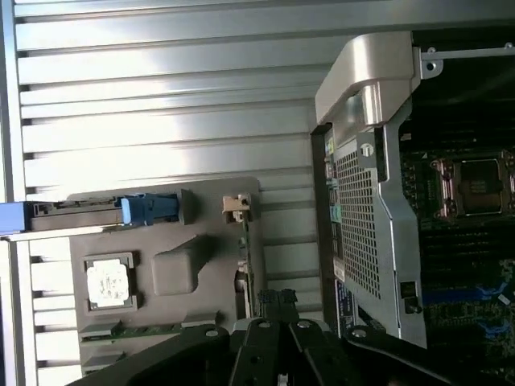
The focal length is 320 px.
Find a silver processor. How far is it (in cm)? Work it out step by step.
Position in the image: (110, 282)
Edges: (106, 260), (109, 306)
Size in pixels = sqrt((109 - 106)^2 + (306 - 260)^2) = 46 px
Actual size: about 4.9 cm
Depth = focal length * actual size / size in pixels = 320 * 4.9 / 46 = 34.1 cm
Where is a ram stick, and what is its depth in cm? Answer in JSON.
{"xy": [149, 329], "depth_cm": 34.8}
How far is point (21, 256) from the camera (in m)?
0.358
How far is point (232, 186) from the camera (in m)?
0.357
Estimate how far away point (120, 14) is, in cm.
36.6
